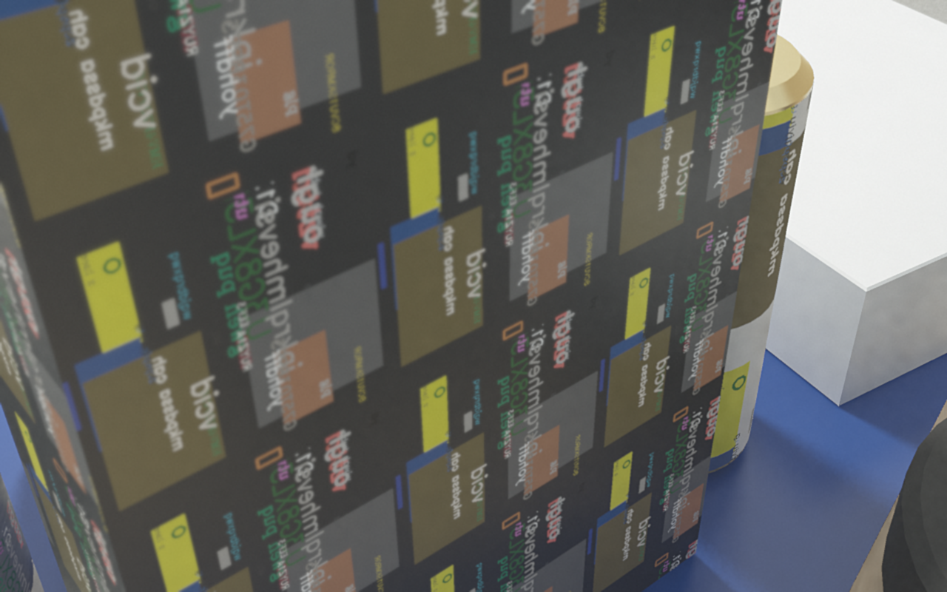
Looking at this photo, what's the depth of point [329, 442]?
Looking through the camera, point [329, 442] is about 210mm away.
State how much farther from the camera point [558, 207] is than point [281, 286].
From the camera, point [558, 207] is more distant than point [281, 286] by 35mm.
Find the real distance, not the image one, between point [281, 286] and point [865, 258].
The distance of point [281, 286] from point [865, 258] is about 243mm.
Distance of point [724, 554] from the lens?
Point [724, 554] sits 338mm from the camera.
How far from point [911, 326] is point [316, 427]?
The vector from point [316, 427] to point [911, 326] has a length of 250mm.
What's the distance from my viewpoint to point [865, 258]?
Point [865, 258] lies at roughly 370mm from the camera.
